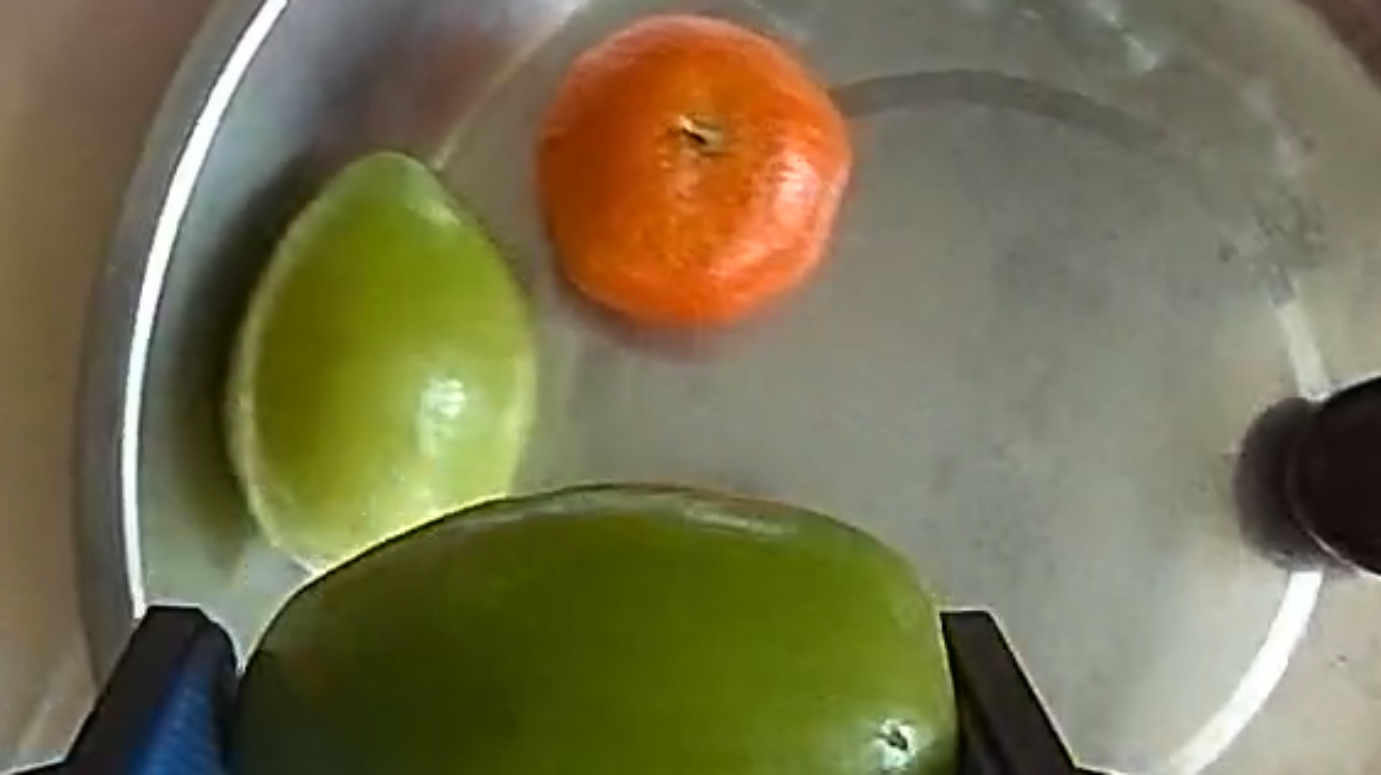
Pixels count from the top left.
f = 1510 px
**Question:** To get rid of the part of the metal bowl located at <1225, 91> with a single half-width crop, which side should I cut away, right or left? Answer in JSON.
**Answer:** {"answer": "right"}

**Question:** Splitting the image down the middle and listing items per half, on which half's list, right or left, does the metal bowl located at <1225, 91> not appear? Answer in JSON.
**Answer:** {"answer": "left"}

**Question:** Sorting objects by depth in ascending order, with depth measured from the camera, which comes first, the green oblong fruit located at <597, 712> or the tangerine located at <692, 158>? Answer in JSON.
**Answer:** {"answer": "the green oblong fruit"}

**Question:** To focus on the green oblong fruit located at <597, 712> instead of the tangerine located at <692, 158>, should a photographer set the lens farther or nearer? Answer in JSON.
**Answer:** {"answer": "nearer"}

